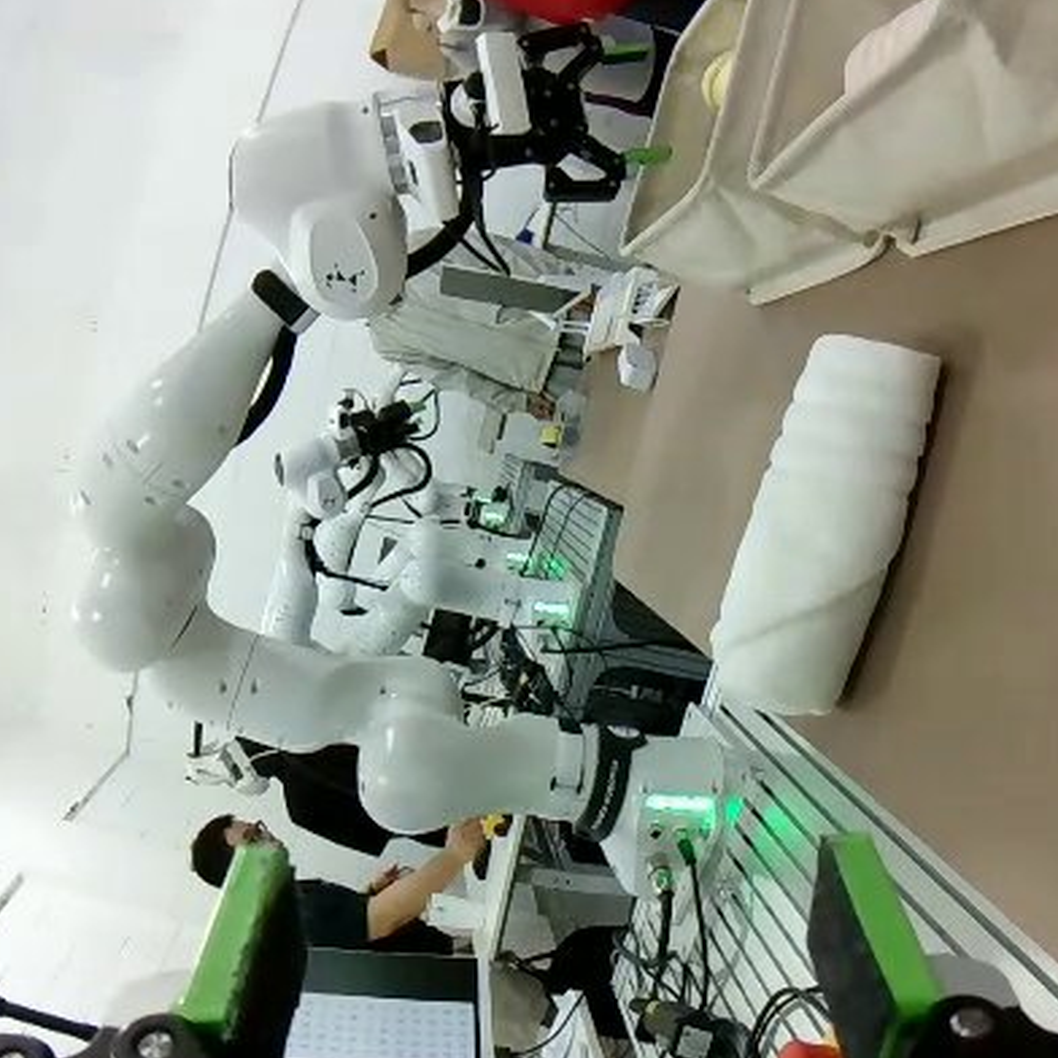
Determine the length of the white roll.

21.3 centimetres

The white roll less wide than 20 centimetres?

Yep

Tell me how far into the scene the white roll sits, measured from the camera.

50.9 centimetres

